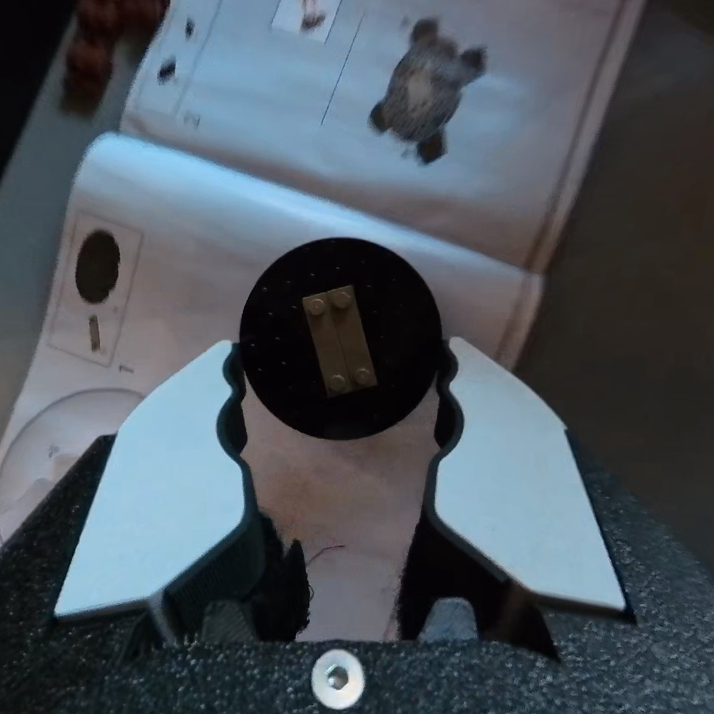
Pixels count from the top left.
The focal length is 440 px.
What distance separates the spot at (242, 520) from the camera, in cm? 7.1 cm.
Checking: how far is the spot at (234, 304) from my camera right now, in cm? 16.9 cm.
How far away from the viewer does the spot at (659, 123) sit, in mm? 173 mm.
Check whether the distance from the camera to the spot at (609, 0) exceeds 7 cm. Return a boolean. True
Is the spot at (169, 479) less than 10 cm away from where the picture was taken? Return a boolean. True
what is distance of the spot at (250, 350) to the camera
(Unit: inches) 5.4 in.
